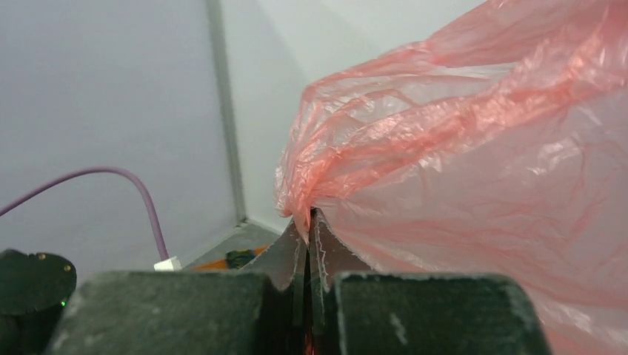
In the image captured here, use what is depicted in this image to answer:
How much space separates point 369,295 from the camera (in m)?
0.031

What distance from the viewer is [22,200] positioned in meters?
0.647

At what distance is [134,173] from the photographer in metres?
0.825

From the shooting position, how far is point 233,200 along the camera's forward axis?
1.133 meters

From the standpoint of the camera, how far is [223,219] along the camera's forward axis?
1.115 meters

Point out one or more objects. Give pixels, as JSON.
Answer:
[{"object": "trash bag", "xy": [482, 148]}]

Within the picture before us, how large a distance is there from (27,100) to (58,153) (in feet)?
0.383

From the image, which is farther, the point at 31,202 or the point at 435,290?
the point at 31,202

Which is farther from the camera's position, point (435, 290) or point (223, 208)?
point (223, 208)

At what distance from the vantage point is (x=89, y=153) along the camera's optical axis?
2.388 feet

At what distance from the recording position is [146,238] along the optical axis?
0.897m

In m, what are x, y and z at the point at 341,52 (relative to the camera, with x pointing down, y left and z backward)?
(-0.290, -0.067, -0.731)

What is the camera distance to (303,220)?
12.4 cm

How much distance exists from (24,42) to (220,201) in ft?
2.078

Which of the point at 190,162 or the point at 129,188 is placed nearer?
the point at 129,188

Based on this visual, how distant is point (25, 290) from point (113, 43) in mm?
660

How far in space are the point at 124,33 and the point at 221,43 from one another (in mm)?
261

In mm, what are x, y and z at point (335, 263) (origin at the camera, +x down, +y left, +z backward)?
(22, -6, -82)
